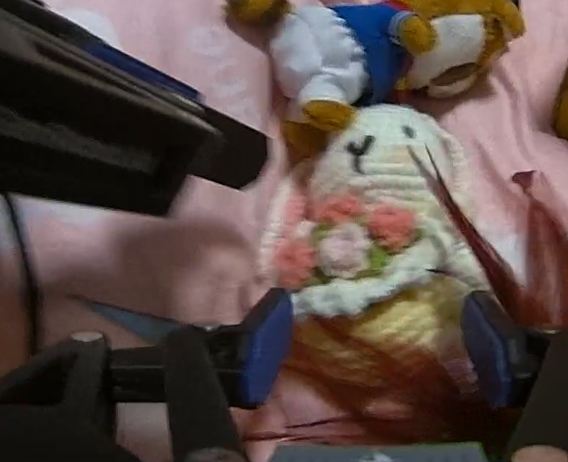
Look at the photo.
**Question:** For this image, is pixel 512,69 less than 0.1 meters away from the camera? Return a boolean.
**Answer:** False

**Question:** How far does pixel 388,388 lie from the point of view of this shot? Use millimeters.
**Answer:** 162 millimeters

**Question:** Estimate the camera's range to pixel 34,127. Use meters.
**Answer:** 0.073 meters

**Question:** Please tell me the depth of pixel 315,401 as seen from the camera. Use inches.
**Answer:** 6.9 inches

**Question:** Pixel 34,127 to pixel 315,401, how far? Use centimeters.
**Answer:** 13.2 centimeters

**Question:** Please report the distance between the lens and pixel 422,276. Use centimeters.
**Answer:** 16.4 centimeters

